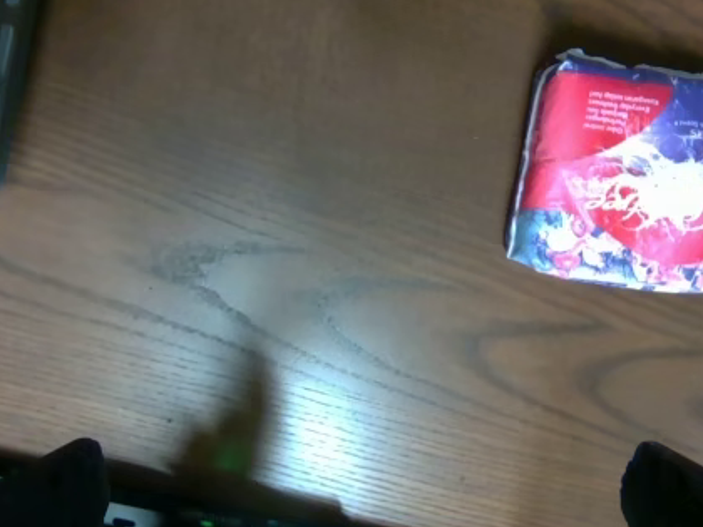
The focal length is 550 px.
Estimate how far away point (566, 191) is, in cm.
31.0
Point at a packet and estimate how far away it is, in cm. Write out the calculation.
Pixel: (646, 136)
Endpoints: (621, 285), (662, 69)
Size in pixels = √((662 − 621)² + (285 − 69)²) = 220 px
Actual size ≈ 12.4 cm
Distance from the camera = focal length × actual size ÷ size in pixels = 550 × 12.4 ÷ 220 = 31.0 cm
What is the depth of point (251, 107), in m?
0.34
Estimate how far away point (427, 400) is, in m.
0.40
